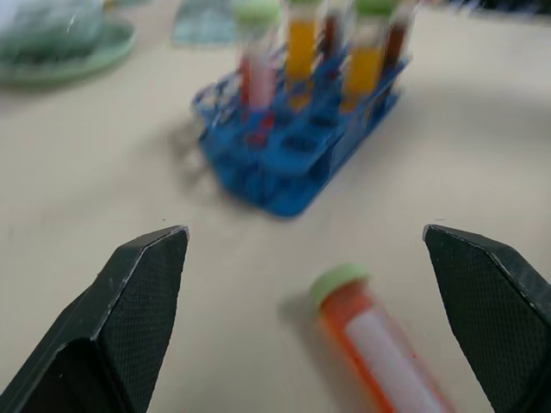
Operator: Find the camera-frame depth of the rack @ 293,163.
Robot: ~22.7 cm
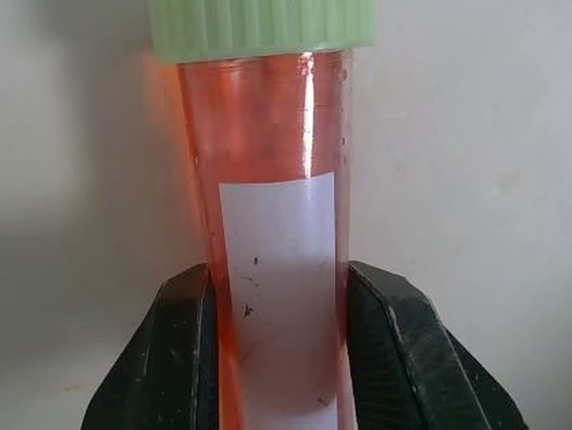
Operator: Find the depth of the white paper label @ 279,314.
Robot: ~8.7 cm
